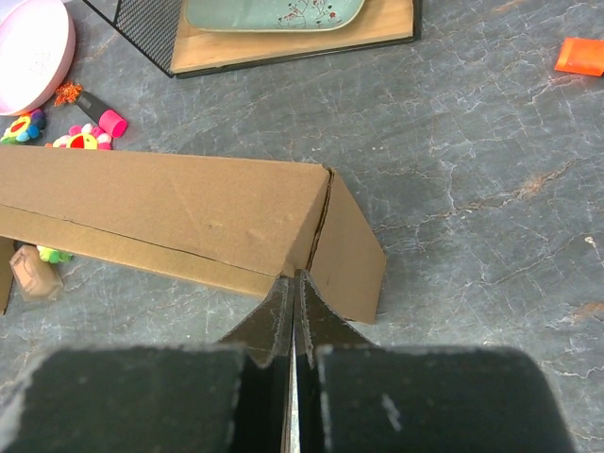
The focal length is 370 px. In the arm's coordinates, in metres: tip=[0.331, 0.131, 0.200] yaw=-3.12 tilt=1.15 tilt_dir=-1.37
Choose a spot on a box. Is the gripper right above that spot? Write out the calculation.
Box: pixel (219, 222)
Going straight down, the gripper lands at: (344, 292)
Error right in the image ≈ -0.033 m
Error up in the image ≈ 0.027 m
Image right, in the arm's axes = (cos(yaw), sin(yaw)) = (cos(-3.12), sin(-3.12)) = (-1.000, -0.022)
Image up, in the arm's axes = (-sin(yaw), cos(yaw)) = (0.022, -1.000)
Move = error right × image right + error up × image up = -0.033 × (-1.000, -0.022) + 0.027 × (0.022, -1.000) = (0.034, -0.026) m
Target = tip + move = (0.331, 0.131) + (0.034, -0.026) = (0.365, 0.105) m
Distance to move = √(0.034² + (-0.026)²) = 0.043 m
Lined up (within 0.02 m)? 0.043 ≥ 0.02, so no
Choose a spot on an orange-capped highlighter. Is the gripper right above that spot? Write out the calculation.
Orange-capped highlighter: pixel (581, 56)
Going straight down, the gripper lands at: (344, 292)
Error right in the image ≈ 0.174 m
Error up in the image ≈ 0.181 m
Image right, in the arm's axes = (cos(yaw), sin(yaw)) = (cos(-3.12), sin(-3.12)) = (-1.000, -0.022)
Image up, in the arm's axes = (-sin(yaw), cos(yaw)) = (0.022, -1.000)
Move = error right × image right + error up × image up = 0.174 × (-1.000, -0.022) + 0.181 × (0.022, -1.000) = (-0.170, -0.185) m
Target = tip + move = (0.331, 0.131) + (-0.170, -0.185) = (0.161, -0.054) m
Distance to move = √((-0.170)² + (-0.185)²) = 0.251 m
Lined up (within 0.02 m)? 0.251 ≥ 0.02, so no
